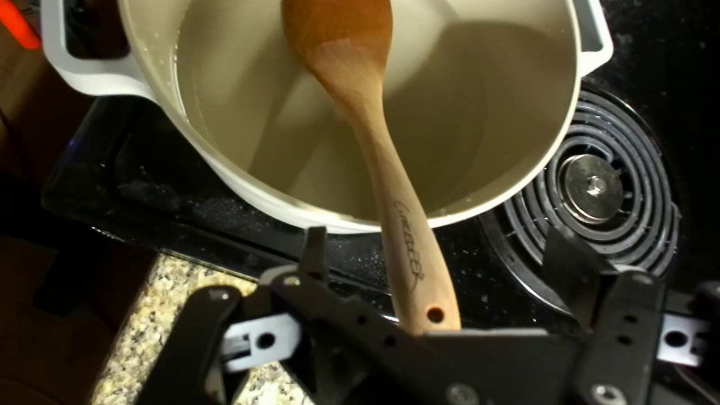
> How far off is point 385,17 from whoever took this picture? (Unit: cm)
30.5 centimeters
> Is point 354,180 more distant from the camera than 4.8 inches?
Yes
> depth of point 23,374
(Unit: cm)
95.6 centimeters
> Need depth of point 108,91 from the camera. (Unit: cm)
19.4 centimeters
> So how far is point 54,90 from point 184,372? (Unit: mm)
1263 millimeters
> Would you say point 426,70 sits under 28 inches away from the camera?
Yes
